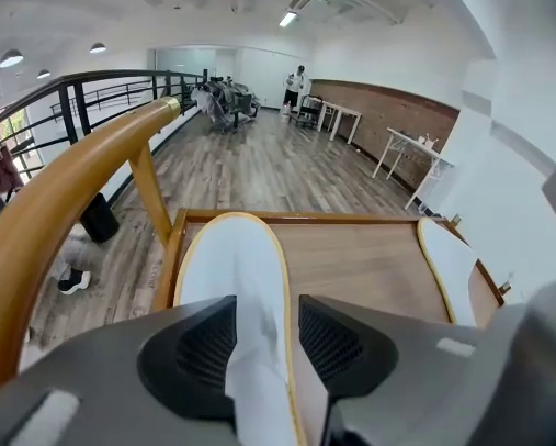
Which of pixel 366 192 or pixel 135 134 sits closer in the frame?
pixel 135 134

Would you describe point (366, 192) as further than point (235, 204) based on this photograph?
Yes

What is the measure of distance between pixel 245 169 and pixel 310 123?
337.4 centimetres

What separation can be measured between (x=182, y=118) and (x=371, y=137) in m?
3.924

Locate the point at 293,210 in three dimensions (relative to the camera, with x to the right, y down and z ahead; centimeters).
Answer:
(12.7, -10.4, 135.6)

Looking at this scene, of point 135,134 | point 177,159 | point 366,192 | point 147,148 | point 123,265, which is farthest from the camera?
point 366,192

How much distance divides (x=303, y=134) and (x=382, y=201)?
236.7 cm

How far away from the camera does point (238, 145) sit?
2205mm

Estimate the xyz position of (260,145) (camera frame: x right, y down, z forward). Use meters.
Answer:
(-0.257, -1.172, 2.341)

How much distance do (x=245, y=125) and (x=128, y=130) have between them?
3.643m

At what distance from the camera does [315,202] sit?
1514 mm

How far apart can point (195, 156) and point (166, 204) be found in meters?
0.930

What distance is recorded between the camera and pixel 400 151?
203.5 cm

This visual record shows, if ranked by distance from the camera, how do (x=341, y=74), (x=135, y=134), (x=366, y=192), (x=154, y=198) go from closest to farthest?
(x=135, y=134), (x=154, y=198), (x=366, y=192), (x=341, y=74)

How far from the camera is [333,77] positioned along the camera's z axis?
3484mm

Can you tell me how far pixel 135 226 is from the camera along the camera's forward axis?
0.906 meters

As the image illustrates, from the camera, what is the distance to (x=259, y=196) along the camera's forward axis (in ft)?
4.643

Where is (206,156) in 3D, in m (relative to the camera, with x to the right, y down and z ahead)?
(-0.855, -0.803, 1.800)

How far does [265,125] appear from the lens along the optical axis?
3377 millimetres

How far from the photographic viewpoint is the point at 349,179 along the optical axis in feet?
6.768

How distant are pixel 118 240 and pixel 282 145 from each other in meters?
2.447

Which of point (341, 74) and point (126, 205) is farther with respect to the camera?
point (341, 74)

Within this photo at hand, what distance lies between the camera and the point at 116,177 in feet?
3.607
